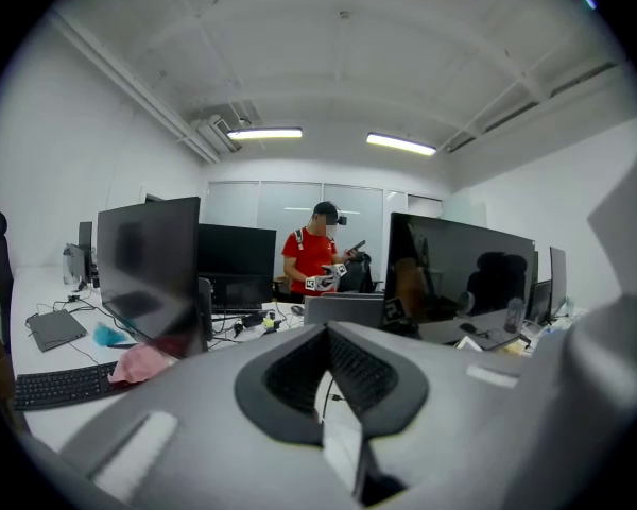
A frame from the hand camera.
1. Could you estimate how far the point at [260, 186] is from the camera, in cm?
It's roughly 277.4 cm from the lens.
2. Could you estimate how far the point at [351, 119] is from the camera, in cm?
It's roughly 246.7 cm from the lens.
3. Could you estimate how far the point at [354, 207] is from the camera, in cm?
It's roughly 281.0 cm from the lens.
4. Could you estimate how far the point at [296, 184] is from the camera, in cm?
It's roughly 278.3 cm from the lens.
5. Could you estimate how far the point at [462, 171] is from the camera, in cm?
It's roughly 251.3 cm from the lens.
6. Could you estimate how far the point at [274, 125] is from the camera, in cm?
It's roughly 266.3 cm from the lens.
